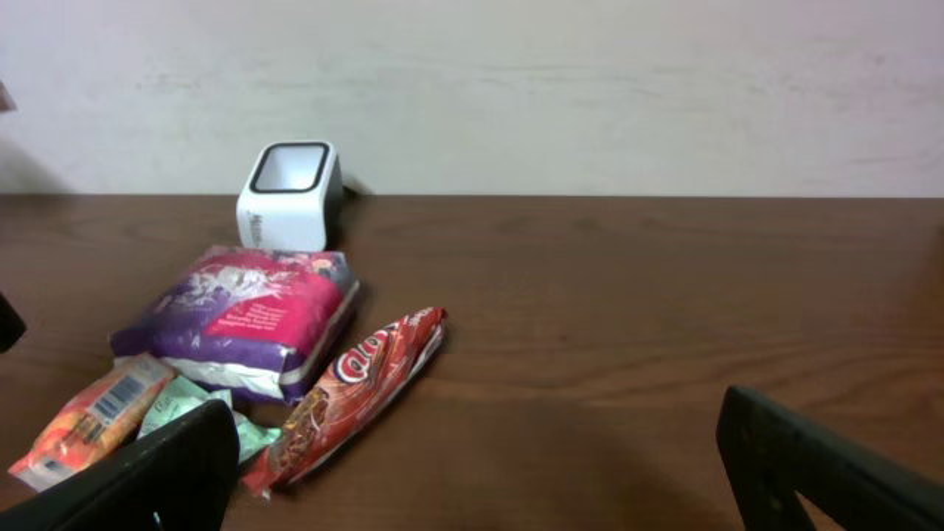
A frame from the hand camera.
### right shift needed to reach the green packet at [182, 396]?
no

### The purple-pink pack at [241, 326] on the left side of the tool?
yes

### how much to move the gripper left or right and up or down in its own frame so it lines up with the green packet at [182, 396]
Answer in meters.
0.172 m to the left, then 0.119 m down

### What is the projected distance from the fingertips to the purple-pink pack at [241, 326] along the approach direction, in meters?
0.184 m

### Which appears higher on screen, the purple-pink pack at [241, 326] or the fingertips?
the purple-pink pack at [241, 326]

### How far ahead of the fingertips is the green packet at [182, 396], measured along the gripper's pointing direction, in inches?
6.0 in

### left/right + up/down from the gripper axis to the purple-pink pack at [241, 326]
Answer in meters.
0.144 m to the left, then 0.090 m down

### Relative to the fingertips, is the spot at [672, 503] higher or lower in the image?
lower

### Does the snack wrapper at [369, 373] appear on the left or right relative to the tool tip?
left

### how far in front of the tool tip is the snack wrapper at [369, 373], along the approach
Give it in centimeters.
17.2 cm

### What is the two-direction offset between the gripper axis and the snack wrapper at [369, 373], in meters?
0.063 m to the left, then 0.116 m down

